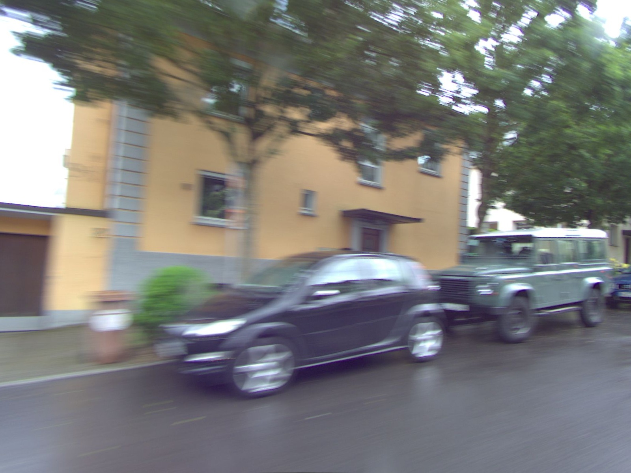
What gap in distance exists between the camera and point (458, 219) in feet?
51.9

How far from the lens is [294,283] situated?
5993mm

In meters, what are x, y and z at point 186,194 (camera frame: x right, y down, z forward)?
(-3.25, -1.02, 9.68)

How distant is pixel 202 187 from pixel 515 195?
11348mm

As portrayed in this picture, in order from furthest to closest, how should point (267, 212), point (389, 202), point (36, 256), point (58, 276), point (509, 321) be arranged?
point (389, 202) → point (267, 212) → point (36, 256) → point (58, 276) → point (509, 321)

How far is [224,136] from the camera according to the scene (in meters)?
6.48

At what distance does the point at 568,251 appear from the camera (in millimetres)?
8051

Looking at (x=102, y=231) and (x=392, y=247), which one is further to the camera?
(x=392, y=247)

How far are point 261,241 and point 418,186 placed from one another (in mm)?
6736

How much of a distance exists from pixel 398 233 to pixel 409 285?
891cm

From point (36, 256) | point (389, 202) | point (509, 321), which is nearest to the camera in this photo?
point (509, 321)

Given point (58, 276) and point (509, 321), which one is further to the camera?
point (58, 276)

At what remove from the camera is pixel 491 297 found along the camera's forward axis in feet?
21.4

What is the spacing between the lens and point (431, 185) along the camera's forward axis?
14949 millimetres

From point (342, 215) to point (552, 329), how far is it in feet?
21.5

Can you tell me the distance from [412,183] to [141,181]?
933 centimetres

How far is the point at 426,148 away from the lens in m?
9.47

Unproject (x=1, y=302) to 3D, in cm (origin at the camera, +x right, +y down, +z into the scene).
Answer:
(-698, 140, 846)

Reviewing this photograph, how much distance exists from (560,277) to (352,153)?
15.7ft

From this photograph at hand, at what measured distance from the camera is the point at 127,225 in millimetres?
8884

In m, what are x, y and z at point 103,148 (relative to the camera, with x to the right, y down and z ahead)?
(-5.20, -2.07, 9.42)

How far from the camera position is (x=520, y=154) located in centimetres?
1134

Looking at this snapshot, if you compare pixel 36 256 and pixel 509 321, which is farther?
pixel 36 256
